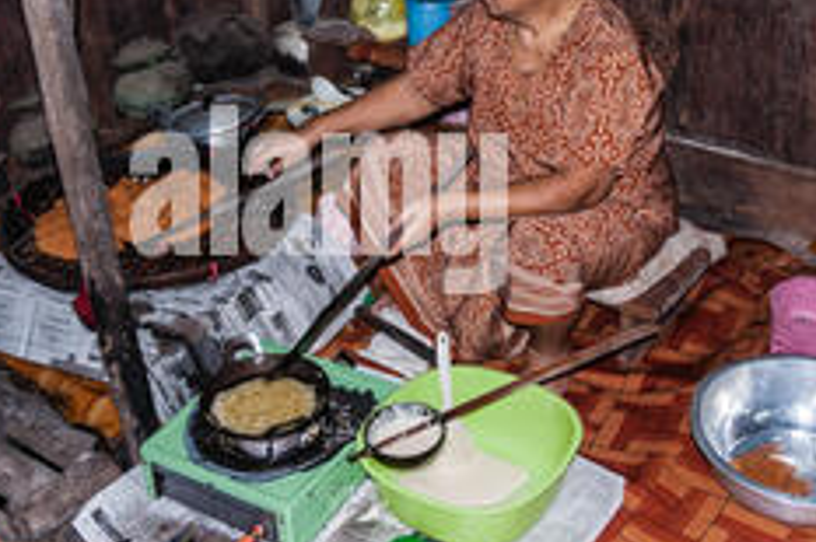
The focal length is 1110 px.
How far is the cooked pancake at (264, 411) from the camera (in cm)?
368.8
